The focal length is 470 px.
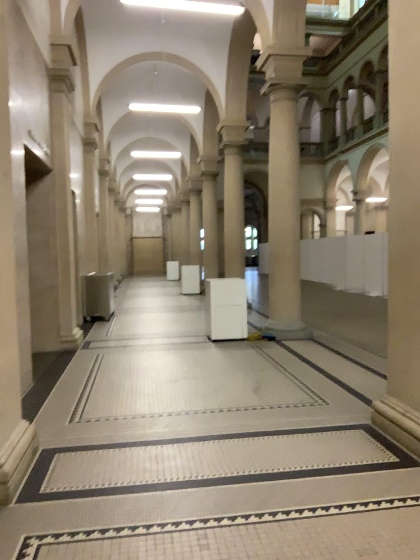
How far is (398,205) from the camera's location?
11.8 ft

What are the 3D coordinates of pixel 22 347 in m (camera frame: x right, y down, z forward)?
(-1.41, 0.52, 3.50)

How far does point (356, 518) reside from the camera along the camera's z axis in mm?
2594

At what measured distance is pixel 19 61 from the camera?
364 cm

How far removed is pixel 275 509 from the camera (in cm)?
267

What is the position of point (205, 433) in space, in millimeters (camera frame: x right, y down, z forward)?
(-42, 1257, 3820)

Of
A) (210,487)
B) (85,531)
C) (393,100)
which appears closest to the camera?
(85,531)

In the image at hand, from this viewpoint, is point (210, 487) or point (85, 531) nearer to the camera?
point (85, 531)

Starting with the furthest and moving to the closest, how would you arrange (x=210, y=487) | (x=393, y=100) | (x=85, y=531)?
(x=393, y=100) > (x=210, y=487) > (x=85, y=531)

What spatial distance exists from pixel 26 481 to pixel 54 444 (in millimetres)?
606

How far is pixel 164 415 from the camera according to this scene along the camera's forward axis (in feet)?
13.9

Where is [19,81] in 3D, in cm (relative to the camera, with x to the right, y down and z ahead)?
(-148, -153, 364)

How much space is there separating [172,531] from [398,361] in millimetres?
2176

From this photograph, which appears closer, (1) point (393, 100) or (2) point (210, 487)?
(2) point (210, 487)

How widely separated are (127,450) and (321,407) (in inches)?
72.6

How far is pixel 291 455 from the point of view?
3371 mm

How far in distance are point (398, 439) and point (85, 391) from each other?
3048 millimetres

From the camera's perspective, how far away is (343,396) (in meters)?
4.61

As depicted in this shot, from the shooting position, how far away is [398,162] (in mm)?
3615

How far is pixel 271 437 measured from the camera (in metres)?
3.69

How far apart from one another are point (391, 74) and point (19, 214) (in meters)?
2.96

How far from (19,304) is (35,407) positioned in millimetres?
1523
